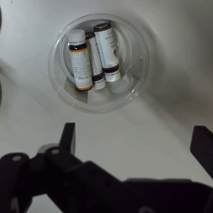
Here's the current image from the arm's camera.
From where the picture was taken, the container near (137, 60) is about 33 centimeters away.
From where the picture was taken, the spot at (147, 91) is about 36 centimeters away.
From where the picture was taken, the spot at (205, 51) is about 34 centimeters away.
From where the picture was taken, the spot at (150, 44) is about 32 centimeters away.
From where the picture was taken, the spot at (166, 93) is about 36 centimeters away.
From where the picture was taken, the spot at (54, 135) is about 37 centimeters away.
